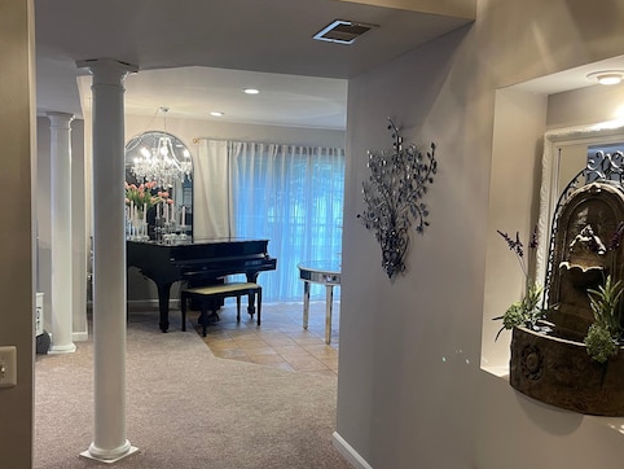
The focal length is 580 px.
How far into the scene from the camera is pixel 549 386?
172cm

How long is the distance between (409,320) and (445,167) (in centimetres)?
73

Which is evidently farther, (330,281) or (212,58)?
(330,281)

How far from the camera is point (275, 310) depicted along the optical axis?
7428 mm

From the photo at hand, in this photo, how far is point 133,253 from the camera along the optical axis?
621 centimetres

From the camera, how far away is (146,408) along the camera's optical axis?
398 cm

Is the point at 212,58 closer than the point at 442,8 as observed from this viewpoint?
No

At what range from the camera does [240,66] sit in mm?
2964

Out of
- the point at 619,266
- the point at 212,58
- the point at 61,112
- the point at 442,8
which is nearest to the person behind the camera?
the point at 619,266

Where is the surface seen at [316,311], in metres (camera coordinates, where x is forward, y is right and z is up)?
(7.51, 0.06, -1.00)

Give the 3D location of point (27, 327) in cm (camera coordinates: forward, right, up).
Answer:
(177, -86, -28)

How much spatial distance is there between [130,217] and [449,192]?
17.2 ft

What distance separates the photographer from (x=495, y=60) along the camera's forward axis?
6.82 feet

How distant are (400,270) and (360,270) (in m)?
0.48

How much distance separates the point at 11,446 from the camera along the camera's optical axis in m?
1.76

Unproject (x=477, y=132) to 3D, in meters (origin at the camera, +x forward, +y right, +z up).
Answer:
(2.18, 0.62, 0.38)

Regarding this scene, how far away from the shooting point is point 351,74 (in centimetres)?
316

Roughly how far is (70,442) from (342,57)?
2677 mm

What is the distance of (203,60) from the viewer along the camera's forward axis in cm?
285

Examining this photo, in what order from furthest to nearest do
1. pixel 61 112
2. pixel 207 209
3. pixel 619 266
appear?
1. pixel 207 209
2. pixel 61 112
3. pixel 619 266

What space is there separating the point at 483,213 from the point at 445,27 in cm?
74

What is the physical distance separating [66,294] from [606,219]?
190 inches

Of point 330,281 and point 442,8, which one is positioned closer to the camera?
point 442,8
